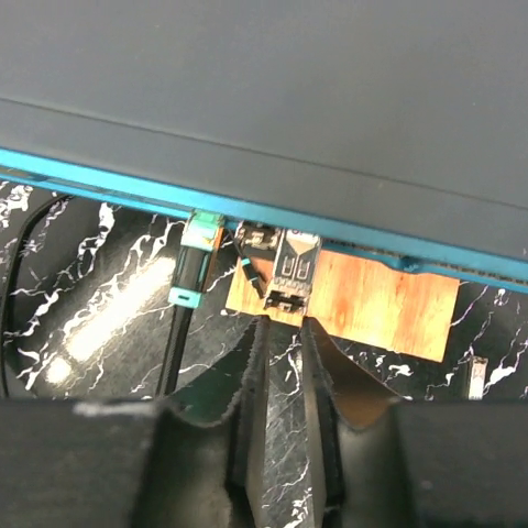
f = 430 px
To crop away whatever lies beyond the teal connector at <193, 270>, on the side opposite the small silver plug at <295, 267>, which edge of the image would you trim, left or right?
left
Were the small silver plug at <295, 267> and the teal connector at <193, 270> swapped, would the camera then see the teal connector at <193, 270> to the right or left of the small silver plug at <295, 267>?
right
